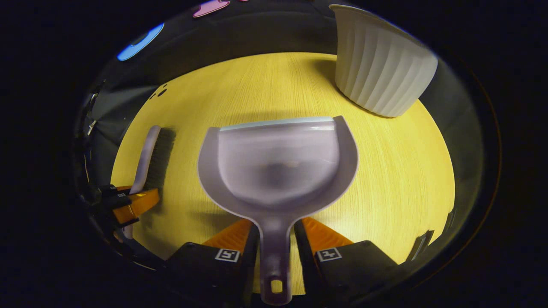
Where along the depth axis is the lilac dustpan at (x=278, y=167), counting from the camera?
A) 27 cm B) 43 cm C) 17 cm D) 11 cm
C) 17 cm
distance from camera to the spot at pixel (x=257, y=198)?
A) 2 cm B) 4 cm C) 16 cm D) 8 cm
C) 16 cm
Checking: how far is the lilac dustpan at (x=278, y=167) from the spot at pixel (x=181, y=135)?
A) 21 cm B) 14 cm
A) 21 cm
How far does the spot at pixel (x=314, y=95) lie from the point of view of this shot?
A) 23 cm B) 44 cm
A) 23 cm
